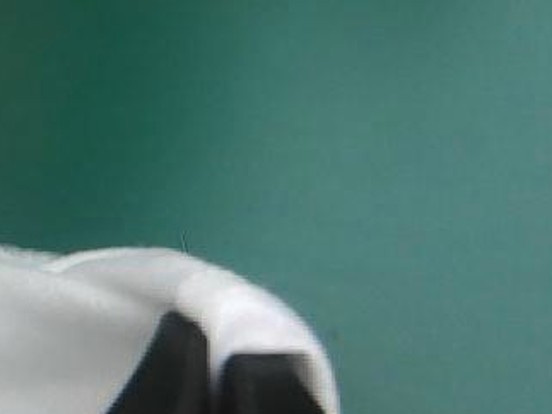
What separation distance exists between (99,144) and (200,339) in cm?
28.0

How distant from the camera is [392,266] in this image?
350 millimetres

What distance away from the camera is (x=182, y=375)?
98 millimetres

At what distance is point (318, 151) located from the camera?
36.6 cm

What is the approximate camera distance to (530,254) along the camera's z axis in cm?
34.8

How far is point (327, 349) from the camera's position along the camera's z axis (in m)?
0.343

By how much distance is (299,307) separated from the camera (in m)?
0.348

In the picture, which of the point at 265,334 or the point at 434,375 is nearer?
the point at 265,334

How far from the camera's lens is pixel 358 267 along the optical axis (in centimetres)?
35.1

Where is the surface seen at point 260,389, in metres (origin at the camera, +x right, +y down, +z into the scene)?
(-0.002, 0.020, 0.096)

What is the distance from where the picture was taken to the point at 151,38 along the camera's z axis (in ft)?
1.273

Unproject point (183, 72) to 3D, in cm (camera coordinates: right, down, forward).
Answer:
(-4.2, -6.2, 38.2)

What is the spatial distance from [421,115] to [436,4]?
0.054 m

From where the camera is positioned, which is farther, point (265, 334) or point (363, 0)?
point (363, 0)

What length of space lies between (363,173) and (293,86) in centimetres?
5.1

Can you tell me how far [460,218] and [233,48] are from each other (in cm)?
12.5

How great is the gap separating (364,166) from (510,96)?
0.068 meters

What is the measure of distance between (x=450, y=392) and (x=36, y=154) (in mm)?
202

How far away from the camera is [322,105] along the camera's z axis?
372 millimetres

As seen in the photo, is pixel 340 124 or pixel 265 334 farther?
pixel 340 124

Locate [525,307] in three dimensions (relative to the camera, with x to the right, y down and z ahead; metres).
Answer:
(0.096, 0.038, 0.343)
